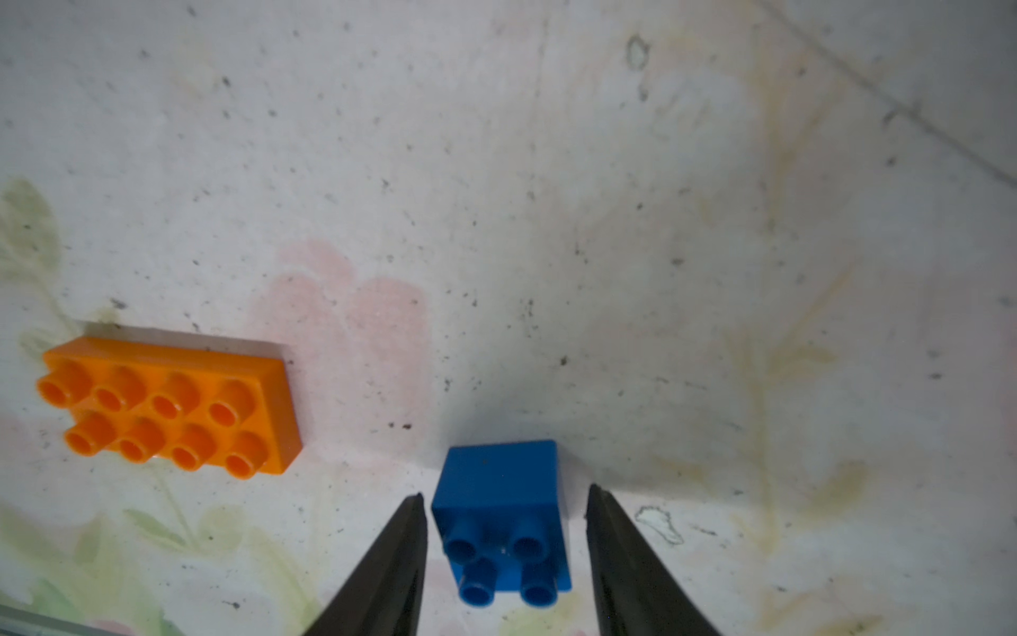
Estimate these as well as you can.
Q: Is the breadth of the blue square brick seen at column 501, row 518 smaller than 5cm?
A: yes
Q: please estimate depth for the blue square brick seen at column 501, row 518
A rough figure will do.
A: approximately 8cm
